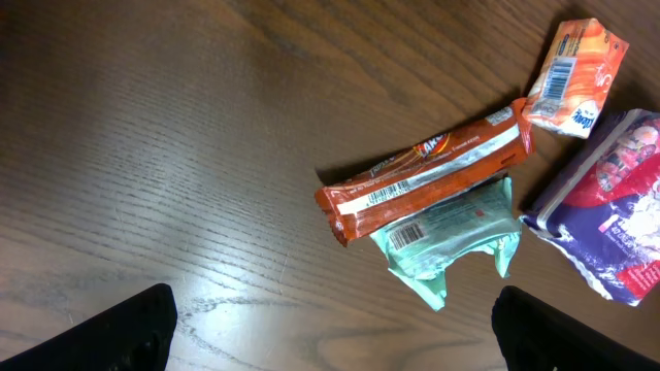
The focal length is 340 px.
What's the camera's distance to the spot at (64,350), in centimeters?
6.1 cm
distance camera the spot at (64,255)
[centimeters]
22.7 cm
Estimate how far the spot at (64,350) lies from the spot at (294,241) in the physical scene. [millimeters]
202 mm
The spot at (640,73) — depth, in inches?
11.1 in
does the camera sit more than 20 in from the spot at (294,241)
nope
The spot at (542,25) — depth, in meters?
0.248 m
